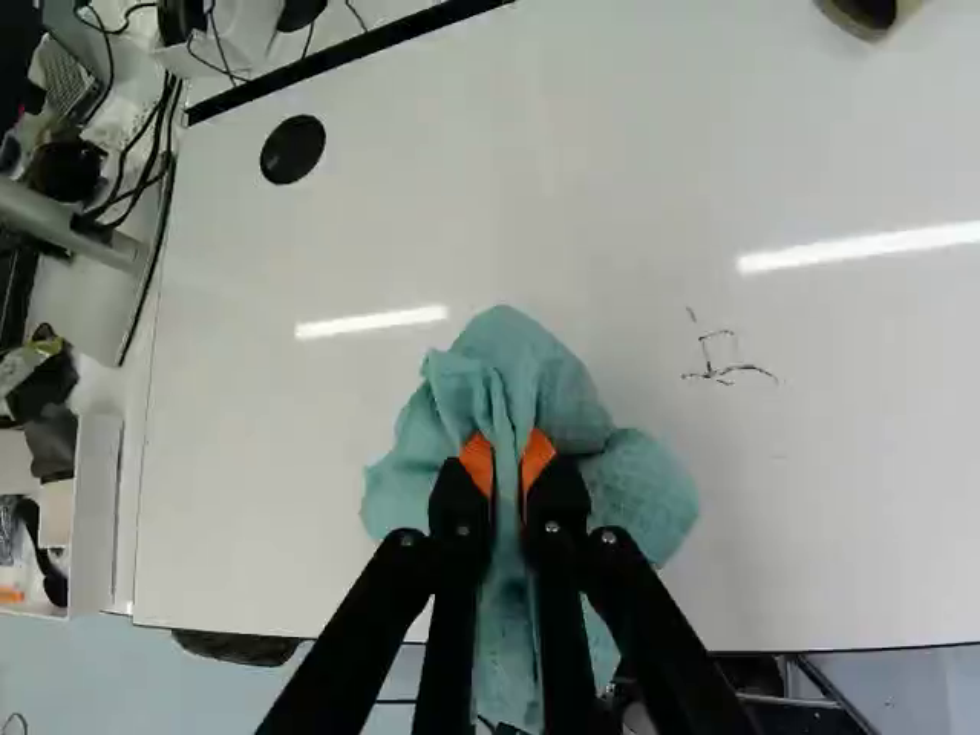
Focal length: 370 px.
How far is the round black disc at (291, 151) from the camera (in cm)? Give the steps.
Real span ≈ 8.8 cm
Edges: (266, 177), (320, 123)
Span in the image = √((320 - 266)² + (177 - 123)²) = 76 px
Depth = focal length · real span / span in the image = 370 · 8.8 / 76 = 42.8 cm
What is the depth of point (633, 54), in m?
0.329
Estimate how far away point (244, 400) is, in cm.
37.1
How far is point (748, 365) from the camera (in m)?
0.262
